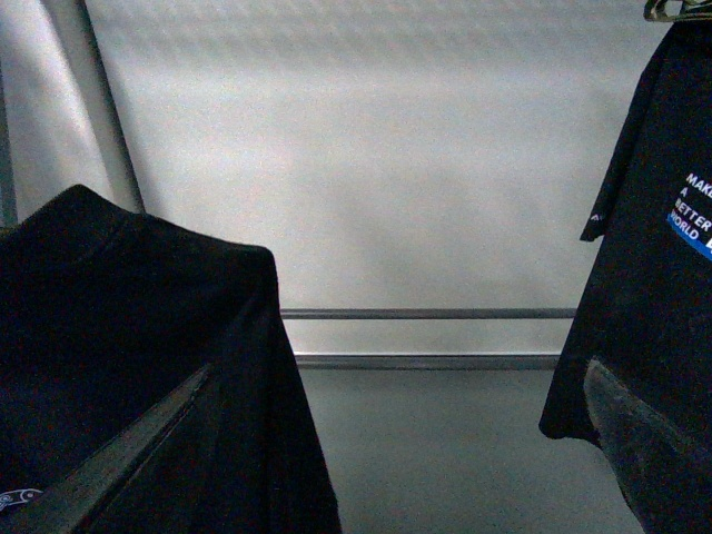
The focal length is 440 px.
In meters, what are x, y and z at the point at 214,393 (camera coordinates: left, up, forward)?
(0.031, -0.026, 0.096)

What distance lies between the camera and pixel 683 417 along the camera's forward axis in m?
0.08

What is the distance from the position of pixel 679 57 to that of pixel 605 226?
0.809 feet

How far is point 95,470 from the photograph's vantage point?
0.224 ft

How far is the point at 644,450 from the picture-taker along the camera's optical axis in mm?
81

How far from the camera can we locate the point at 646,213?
656 millimetres

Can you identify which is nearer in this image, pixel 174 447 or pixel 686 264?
pixel 174 447

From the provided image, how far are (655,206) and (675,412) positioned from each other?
0.69 m

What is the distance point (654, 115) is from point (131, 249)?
712 millimetres

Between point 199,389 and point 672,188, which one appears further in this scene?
point 672,188

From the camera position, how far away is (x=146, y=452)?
7.1cm

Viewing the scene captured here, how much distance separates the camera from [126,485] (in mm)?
66

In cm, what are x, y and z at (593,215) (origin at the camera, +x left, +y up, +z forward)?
(-38.1, 9.2, 70.8)

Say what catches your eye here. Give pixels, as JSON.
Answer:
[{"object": "clothes", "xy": [135, 334]}]

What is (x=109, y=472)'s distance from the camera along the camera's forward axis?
0.07m

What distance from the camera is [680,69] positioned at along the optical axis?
58.1 cm

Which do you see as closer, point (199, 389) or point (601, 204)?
point (199, 389)

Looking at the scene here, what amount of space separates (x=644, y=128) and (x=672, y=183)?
3.70 inches
